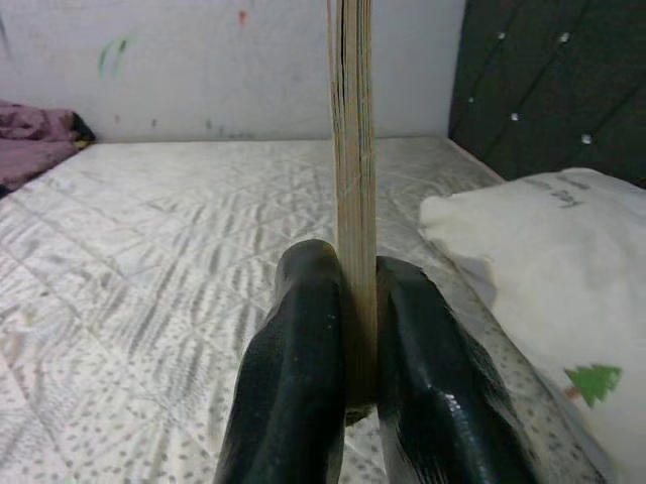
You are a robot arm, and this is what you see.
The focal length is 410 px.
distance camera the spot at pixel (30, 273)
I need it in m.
0.709 metres.
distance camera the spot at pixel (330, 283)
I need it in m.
0.073 metres.
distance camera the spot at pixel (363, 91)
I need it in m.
0.081 metres.
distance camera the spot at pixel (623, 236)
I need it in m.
0.485 metres.
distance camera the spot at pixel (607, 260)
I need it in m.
0.466 metres.
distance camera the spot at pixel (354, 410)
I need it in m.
0.082 metres.
